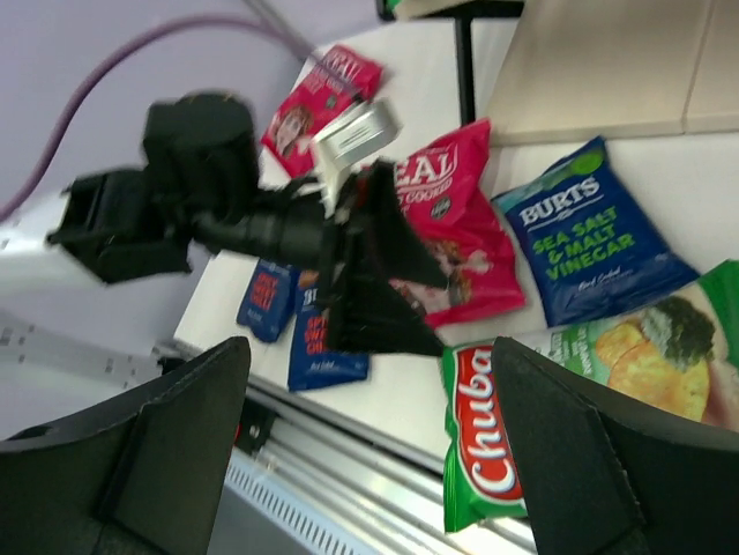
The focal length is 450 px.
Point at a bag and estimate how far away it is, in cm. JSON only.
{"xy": [602, 263], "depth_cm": 42.6}
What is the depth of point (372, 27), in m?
0.912
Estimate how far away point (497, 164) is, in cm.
57.8
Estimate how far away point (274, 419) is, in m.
0.627
